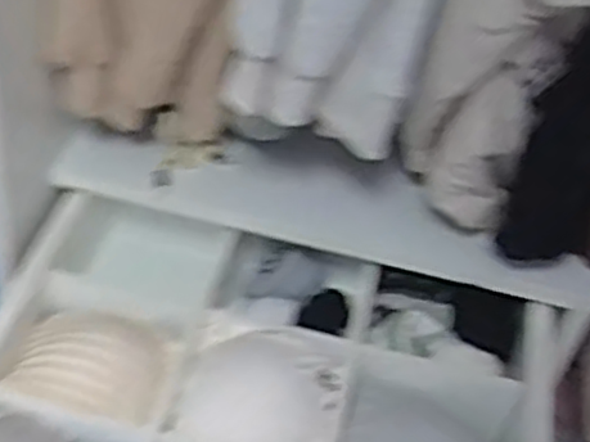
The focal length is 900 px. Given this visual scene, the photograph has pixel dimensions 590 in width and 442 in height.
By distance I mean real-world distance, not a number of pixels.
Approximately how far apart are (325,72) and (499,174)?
0.186 meters

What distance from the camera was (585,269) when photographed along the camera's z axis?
2.576 ft

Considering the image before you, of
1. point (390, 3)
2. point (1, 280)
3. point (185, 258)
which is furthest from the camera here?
point (185, 258)

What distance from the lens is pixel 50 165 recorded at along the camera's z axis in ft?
2.648

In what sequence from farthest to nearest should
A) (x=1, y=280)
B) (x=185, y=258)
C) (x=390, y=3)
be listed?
(x=185, y=258) → (x=1, y=280) → (x=390, y=3)

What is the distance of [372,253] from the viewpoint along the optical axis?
31.85 inches

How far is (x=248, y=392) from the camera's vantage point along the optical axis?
706 mm

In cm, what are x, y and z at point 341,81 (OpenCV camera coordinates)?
(3.2, -10.1, 68.2)

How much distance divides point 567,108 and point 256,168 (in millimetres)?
270

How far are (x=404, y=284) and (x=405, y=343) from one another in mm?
55

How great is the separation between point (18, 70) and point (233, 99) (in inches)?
7.60

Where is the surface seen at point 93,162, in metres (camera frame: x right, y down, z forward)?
(-0.183, -0.052, 0.809)

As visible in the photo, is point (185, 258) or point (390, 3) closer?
point (390, 3)

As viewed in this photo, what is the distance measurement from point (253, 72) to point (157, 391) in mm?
258

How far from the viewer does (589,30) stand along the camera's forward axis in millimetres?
674

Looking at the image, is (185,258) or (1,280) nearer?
(1,280)

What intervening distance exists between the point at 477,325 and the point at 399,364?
96 millimetres

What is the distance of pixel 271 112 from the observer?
0.700 m

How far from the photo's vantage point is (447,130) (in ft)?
2.449

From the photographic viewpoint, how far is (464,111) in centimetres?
73.0

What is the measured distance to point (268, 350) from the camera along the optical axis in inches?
28.75

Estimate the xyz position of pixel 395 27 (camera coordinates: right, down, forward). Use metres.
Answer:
(0.069, -0.134, 0.662)
